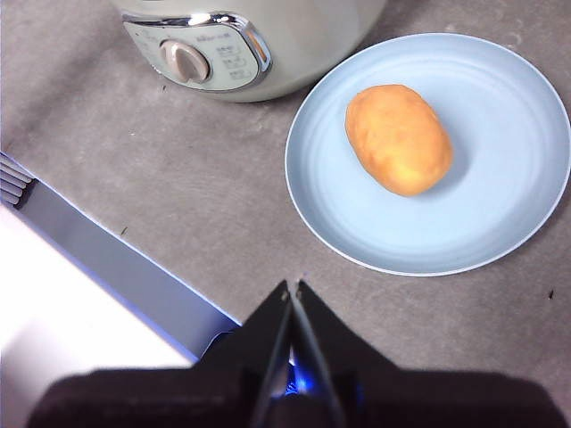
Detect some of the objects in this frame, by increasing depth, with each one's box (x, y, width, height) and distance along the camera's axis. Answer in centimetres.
- orange potato: [345, 85, 108, 111]; 26.6 cm
- rice cooker: [112, 0, 273, 102]; 29.7 cm
- light blue plate: [286, 34, 285, 242]; 30.0 cm

